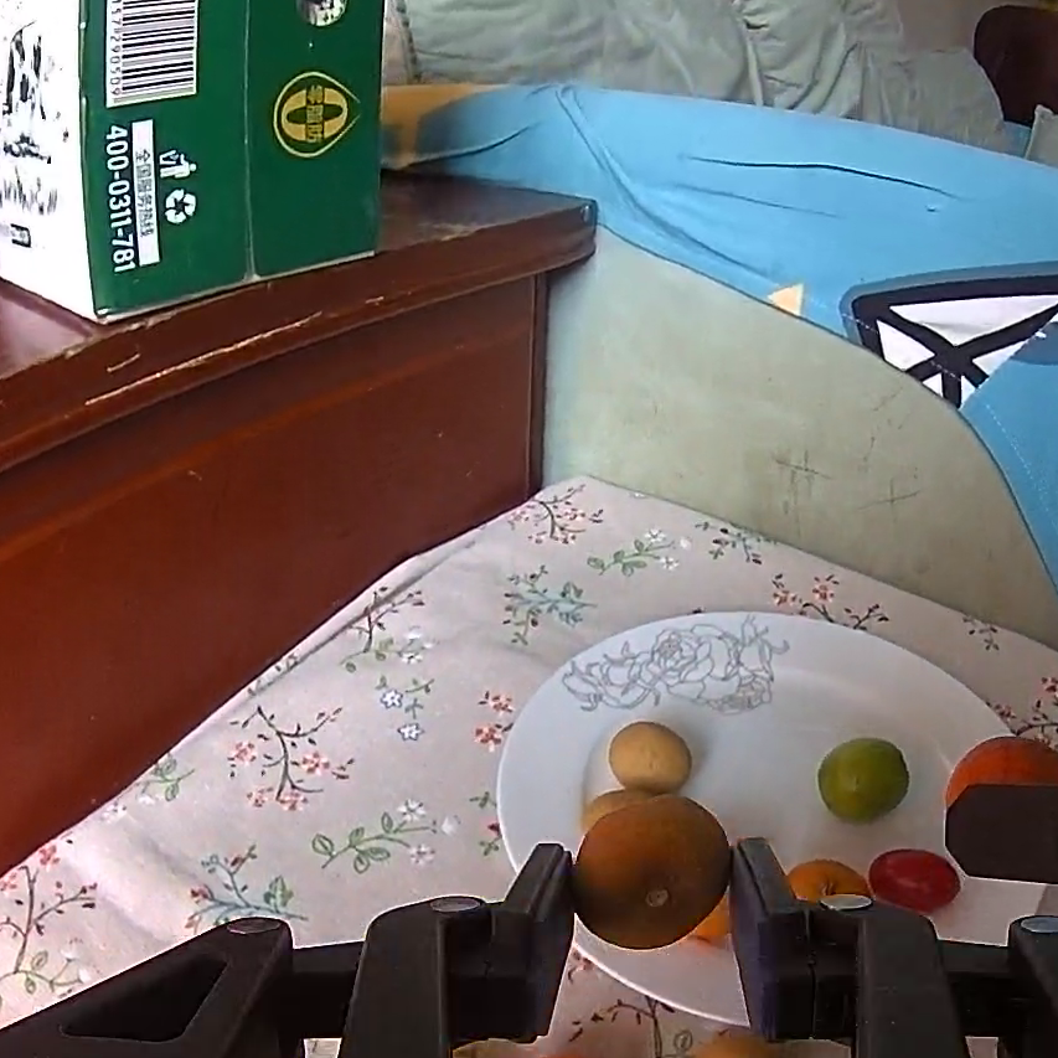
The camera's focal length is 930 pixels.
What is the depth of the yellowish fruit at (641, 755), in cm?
32.8
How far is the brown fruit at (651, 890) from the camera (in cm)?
15.5
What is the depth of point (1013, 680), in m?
0.400
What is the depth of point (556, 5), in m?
0.600
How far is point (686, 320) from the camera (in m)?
0.445
